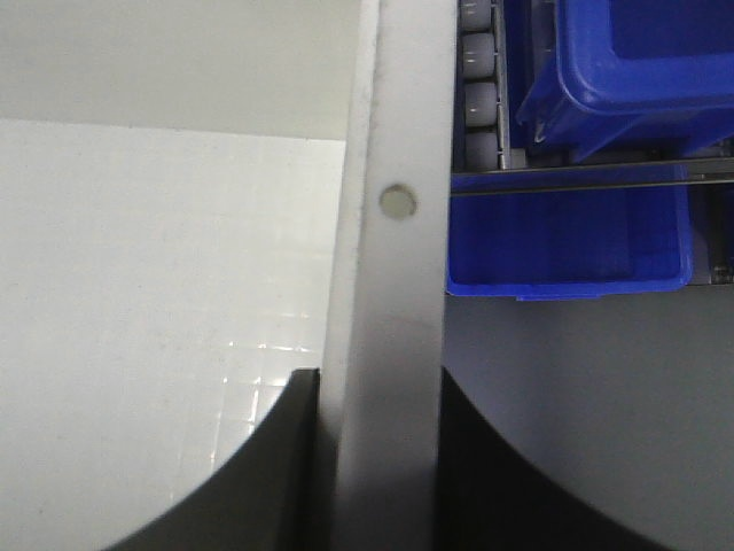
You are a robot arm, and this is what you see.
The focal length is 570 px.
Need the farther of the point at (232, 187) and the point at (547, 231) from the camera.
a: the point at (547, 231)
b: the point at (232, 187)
a
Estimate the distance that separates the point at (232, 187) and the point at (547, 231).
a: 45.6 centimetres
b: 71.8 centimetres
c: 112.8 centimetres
b
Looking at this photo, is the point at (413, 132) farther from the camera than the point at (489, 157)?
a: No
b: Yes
a
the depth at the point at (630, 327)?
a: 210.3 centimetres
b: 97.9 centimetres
b
